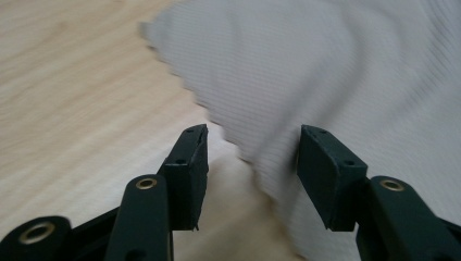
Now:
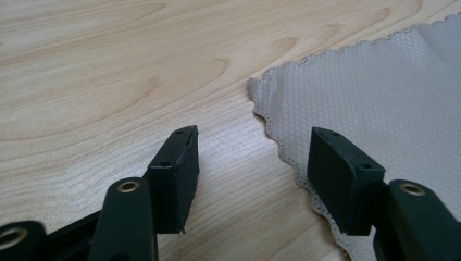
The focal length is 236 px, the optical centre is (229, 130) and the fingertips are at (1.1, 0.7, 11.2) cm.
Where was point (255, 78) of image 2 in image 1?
[147, 22]
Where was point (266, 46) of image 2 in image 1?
out of view
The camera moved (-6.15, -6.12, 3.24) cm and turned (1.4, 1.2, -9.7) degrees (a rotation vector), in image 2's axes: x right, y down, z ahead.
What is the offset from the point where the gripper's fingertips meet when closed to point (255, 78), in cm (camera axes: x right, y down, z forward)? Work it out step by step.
In image 1: (147, 22)
Lens distortion: small
Corrected for the turn = (147, 22) rotated by (-1.4, -1.2, 9.7) degrees = (161, 16)
Disparity in x = 161 - 255 = -94 px
Pixels from centre = 161 - 229 = -68 px
Depth = (focal length * move right - pixels from centre * move ahead) / disparity = (236 * (-6.15) - (-68) * 3.24) / (-94) = (-1451.4 - (-220.32)) / (-94) = -1231.08 / (-94) = 13.1 cm
Right of the camera = (x - centre x) * depth / focal length = (255 - 229) * 13.1 / 236 = 1.4 cm
Down from the camera = (y - centre y) * depth / focal length = (78 - 130) * 13.1 / 236 = -2.9 cm
Offset = (right, down, depth) - fingertips = (1.4, -2.9, 13.1) - (1.1, 0.7, 11.2) = (0.3, -3.6, 1.9) cm
Is that point where the fingertips would close? no
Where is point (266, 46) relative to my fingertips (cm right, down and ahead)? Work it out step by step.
In image 1: out of view, so can't triangulate
Depth ~ 14.9 cm
Right of the camera = (x - centre x) * depth / focal length = (266 - 229) * 14.9 / 236 = 2.3 cm
Down from the camera = (y - centre y) * depth / focal length = (46 - 130) * 14.9 / 236 = -5.3 cm
Offset = (right, down, depth) - fingertips = (2.3, -5.3, 14.9) - (1.1, 0.7, 11.2) = (1.2, -6.0, 3.7) cm
Is that point where the fingertips would close? no
